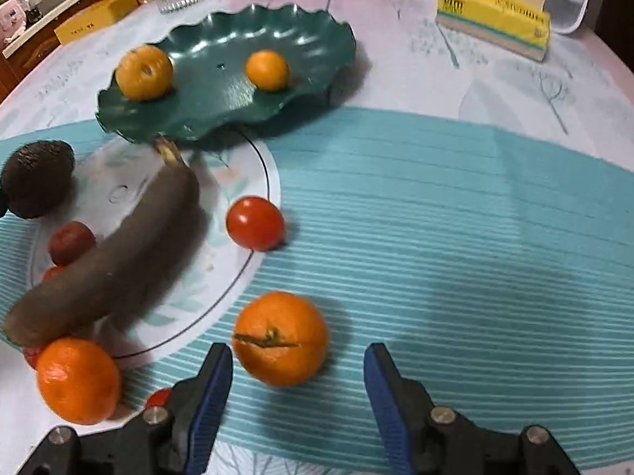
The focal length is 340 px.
From the camera's angle, does the red tomato near x=255, y=221 head right if it's pushed at the tangerine near x=78, y=377?
Answer: no
Is the tangerine near x=78, y=377 lost if only the left half of the frame is kept?
Answer: no
Going by the picture, should the green wavy plate near x=212, y=92 be shifted left or right to make it less off-centre?
Answer: right
Does the part of the green wavy plate near x=212, y=92 lie within pixel columns 0 to width / 2?
Answer: yes
